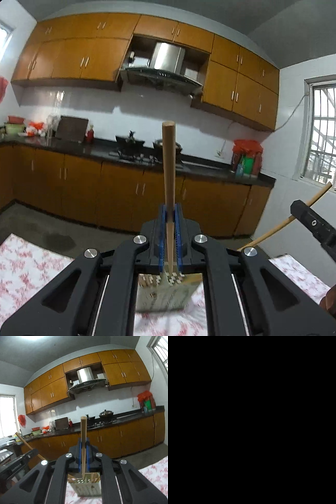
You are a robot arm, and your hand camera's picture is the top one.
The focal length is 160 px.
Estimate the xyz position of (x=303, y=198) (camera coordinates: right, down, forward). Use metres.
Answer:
(1.387, 0.313, 1.180)

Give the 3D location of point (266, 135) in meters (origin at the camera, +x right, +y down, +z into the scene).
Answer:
(1.371, -0.449, 1.886)

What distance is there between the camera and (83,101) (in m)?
1.64

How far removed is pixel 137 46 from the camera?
148.4cm

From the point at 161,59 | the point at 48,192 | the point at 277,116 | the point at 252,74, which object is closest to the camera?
the point at 48,192

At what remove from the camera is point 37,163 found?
116.5cm

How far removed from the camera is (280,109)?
63.80 inches

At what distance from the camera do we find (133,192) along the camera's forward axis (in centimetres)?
138.8

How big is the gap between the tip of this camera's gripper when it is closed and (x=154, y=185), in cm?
128.7

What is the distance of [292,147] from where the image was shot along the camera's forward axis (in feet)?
4.64

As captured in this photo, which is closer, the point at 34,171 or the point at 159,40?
the point at 34,171

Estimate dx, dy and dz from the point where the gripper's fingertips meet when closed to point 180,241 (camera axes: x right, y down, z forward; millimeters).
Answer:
(5, 5, -52)

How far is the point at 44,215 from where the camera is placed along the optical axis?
4.214ft

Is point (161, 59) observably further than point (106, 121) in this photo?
No

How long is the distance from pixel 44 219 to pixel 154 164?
51.74 inches

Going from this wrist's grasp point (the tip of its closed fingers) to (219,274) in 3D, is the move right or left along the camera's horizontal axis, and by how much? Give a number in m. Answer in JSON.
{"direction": "right", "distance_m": 0.020}

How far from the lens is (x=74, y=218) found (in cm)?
134.9

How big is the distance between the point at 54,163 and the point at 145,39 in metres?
1.58

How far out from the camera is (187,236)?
0.270 feet

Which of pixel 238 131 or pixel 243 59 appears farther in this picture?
pixel 238 131

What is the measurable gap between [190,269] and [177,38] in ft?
6.31

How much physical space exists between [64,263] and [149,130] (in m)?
1.68

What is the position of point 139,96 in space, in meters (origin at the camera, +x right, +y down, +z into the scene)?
(-0.344, -0.846, 1.746)

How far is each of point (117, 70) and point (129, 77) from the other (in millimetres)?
197

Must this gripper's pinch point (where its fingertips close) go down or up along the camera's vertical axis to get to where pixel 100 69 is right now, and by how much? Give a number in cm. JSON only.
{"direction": "up", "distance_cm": 102.1}

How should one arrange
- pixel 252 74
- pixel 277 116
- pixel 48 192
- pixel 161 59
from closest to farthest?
pixel 48 192 < pixel 161 59 < pixel 252 74 < pixel 277 116

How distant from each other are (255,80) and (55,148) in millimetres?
2333
